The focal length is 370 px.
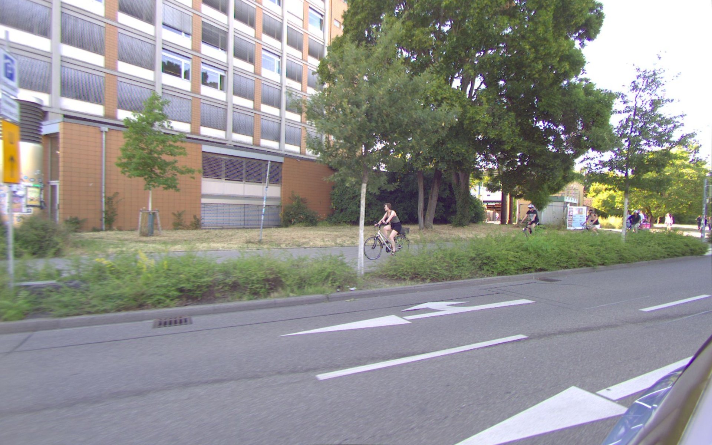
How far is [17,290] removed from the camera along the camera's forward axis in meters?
5.50

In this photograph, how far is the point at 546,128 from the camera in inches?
752

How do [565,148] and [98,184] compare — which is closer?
[98,184]

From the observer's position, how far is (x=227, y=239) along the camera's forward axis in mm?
13744

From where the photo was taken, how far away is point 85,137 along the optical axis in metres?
16.9

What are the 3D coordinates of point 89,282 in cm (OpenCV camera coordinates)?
(-435, 102, 611)

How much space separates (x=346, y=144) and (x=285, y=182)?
1904 cm

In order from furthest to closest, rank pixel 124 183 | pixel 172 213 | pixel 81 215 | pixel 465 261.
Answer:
1. pixel 172 213
2. pixel 124 183
3. pixel 81 215
4. pixel 465 261

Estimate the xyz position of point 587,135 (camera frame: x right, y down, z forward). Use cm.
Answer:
(1082, -362, 1682)

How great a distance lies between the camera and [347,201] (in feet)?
91.3

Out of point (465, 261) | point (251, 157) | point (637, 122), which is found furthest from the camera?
point (251, 157)

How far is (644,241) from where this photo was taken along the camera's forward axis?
13.8 m

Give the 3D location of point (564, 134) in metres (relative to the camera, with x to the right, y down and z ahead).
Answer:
(11.06, -4.17, 19.13)

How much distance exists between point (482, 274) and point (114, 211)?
17.2 meters

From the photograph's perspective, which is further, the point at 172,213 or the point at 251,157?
the point at 251,157

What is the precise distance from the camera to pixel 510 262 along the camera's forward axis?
31.1ft

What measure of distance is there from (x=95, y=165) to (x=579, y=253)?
20.0 m

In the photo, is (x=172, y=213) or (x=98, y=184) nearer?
(x=98, y=184)

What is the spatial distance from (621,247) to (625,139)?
12.1 feet

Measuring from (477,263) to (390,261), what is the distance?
248 cm

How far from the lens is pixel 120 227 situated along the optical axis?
1807 cm

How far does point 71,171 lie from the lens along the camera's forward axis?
54.4 feet

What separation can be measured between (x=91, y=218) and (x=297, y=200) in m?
11.6
